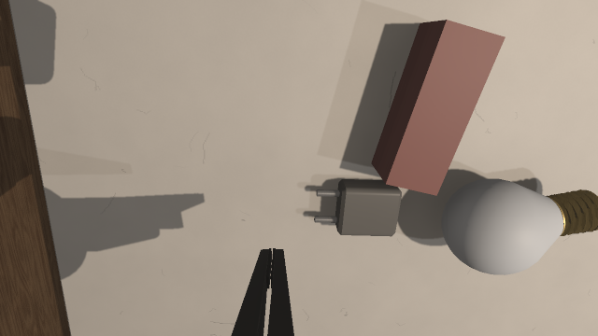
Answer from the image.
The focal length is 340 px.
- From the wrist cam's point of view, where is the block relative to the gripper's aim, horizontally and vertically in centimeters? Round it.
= right 8; up 6
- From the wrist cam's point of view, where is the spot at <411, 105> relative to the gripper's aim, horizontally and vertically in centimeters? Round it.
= right 7; up 6
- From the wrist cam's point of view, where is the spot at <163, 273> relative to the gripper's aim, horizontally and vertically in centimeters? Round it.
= left 9; down 7
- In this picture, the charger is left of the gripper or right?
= right
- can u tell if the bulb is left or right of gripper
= right
